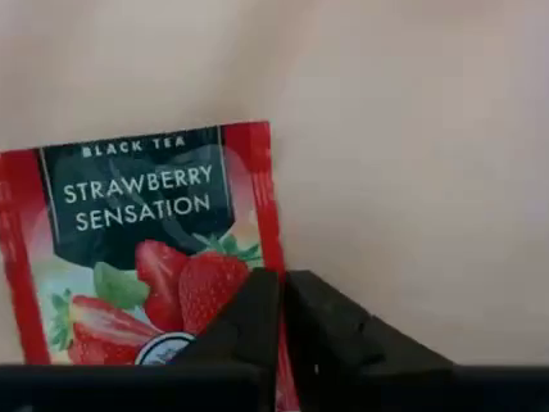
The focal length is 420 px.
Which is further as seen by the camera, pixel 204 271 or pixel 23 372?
pixel 204 271

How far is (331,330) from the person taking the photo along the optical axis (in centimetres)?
7.0

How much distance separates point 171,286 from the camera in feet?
0.306

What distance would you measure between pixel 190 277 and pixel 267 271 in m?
0.018

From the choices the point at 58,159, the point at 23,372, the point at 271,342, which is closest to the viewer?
the point at 23,372

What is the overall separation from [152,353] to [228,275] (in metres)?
0.025

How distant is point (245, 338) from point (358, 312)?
0.078 ft

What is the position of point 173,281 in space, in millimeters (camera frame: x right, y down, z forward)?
(-23, 17, 93)

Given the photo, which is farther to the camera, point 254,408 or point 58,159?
point 58,159

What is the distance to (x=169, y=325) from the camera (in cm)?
9.4

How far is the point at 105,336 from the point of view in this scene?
91mm

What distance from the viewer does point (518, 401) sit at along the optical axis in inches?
1.44

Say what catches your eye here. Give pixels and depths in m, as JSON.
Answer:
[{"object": "strawberry sachet", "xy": [136, 259], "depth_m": 0.091}]

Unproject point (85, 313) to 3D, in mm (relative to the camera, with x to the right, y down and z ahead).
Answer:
(-43, 25, 90)

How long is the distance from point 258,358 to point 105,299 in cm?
4.8

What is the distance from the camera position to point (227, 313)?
7.5 cm

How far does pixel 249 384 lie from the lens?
0.111ft

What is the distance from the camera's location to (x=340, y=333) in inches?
2.71
